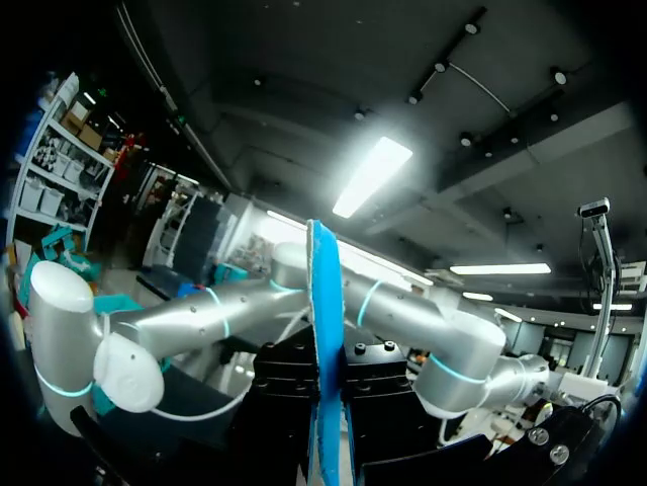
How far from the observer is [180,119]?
2527mm

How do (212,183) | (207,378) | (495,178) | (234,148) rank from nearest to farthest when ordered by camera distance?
1. (207,378)
2. (495,178)
3. (234,148)
4. (212,183)

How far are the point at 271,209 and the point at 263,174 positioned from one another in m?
0.895

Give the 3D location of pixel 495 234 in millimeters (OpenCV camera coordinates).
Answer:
(2659, -230, 2658)

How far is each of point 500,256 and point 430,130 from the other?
9.827 feet

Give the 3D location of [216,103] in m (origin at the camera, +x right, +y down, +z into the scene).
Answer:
(-1.898, -2.438, 2.610)

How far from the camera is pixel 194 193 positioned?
402.7cm

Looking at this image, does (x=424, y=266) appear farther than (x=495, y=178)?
Yes

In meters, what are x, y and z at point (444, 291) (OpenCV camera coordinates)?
(3.035, 1.118, 5.010)

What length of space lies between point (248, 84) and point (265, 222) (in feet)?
11.541

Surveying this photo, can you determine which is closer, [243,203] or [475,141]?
[475,141]

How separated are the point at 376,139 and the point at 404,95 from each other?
0.834 meters

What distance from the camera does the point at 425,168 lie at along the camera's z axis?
2528 mm

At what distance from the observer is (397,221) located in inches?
147.16

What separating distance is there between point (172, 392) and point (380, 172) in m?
2.397

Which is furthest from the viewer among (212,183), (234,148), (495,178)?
(212,183)

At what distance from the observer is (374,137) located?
2446 mm

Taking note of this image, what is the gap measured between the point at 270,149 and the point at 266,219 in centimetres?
205.2

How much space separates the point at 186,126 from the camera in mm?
2728

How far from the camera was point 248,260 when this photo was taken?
4928 mm

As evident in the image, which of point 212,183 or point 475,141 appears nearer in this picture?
point 475,141

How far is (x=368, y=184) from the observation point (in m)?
2.472

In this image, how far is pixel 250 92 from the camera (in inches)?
92.25
